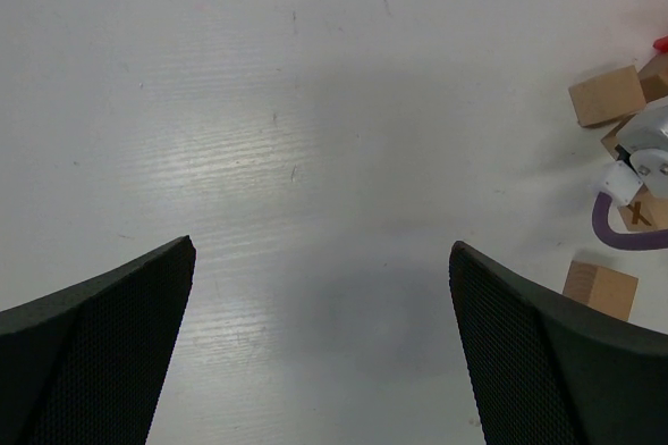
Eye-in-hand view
In the pointing direction, the distance still to close between the jaws and the elongated block near (606, 290) is 5.3 centimeters.
The lateral move that lines the hand up with the elongated block near (606, 290) is 17.9 centimeters right.
